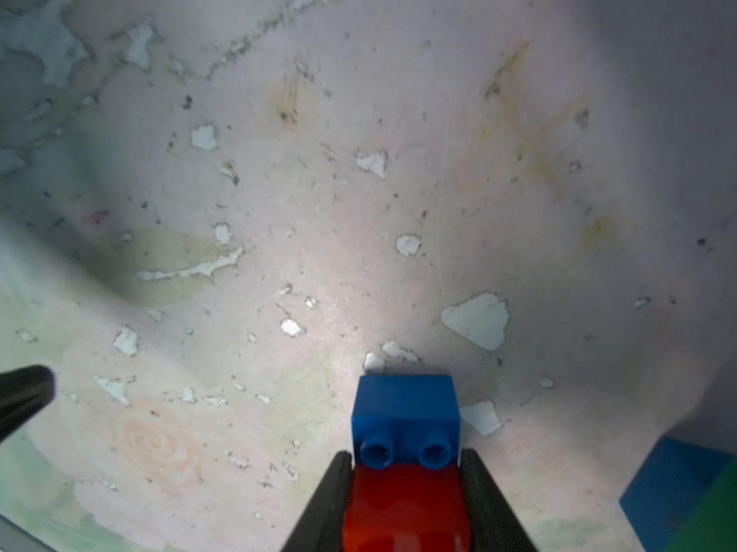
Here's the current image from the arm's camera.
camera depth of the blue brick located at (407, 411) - 3.5 in.
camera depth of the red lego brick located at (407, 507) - 3.1 in.
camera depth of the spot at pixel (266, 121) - 3.6 in.
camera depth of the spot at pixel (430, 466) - 3.3 in.
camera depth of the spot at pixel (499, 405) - 4.1 in.
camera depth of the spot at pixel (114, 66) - 3.7 in.
